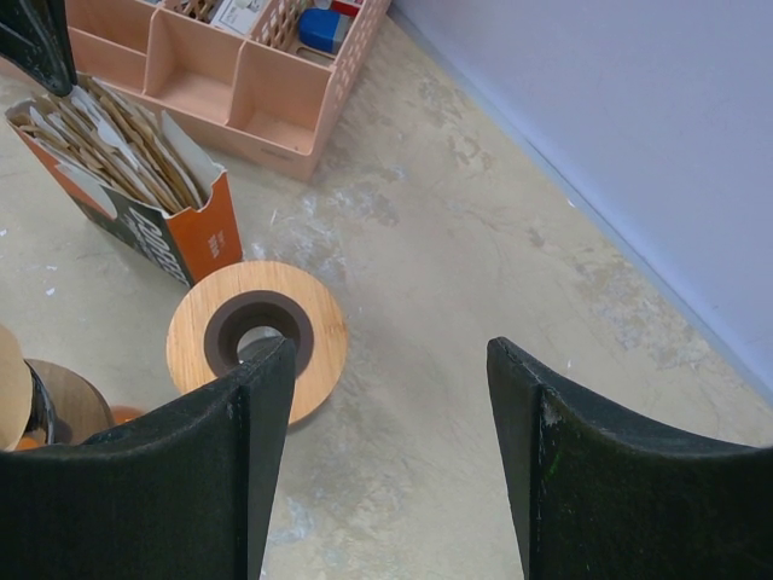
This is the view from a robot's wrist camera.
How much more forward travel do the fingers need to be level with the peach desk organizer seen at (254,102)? 0.371 metres
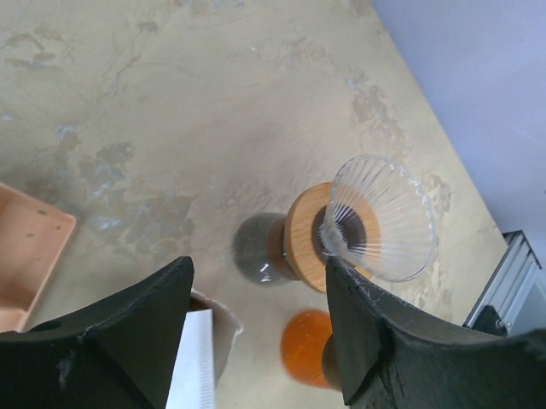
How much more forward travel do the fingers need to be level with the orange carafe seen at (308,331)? 0.069 metres
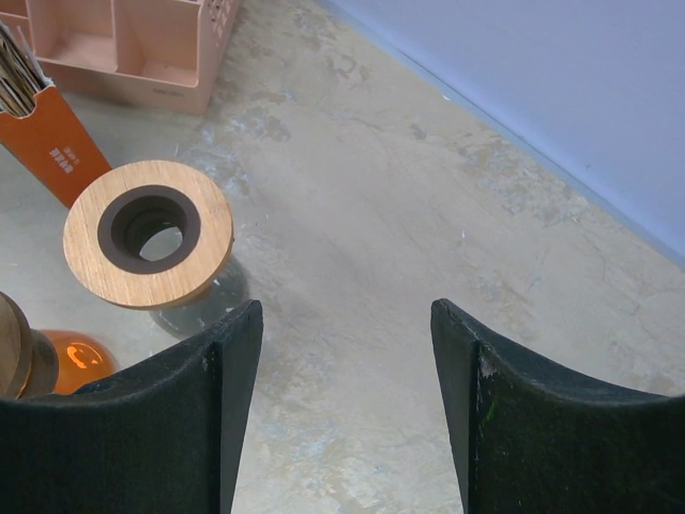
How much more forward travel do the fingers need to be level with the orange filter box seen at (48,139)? 0.202 metres
